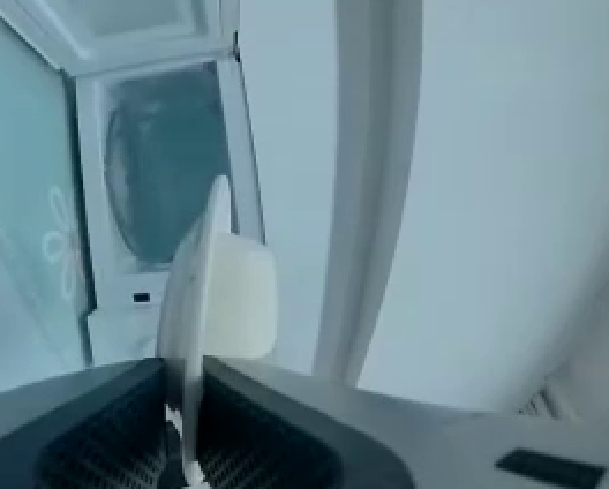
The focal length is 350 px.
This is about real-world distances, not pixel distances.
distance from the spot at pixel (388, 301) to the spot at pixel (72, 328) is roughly 114.8 centimetres
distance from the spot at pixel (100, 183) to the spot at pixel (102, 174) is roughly 1.3 centimetres
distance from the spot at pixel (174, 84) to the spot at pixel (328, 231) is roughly 87.9 centimetres
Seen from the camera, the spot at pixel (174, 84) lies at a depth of 45.3 centimetres.
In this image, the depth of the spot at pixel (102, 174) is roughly 40.1 centimetres.
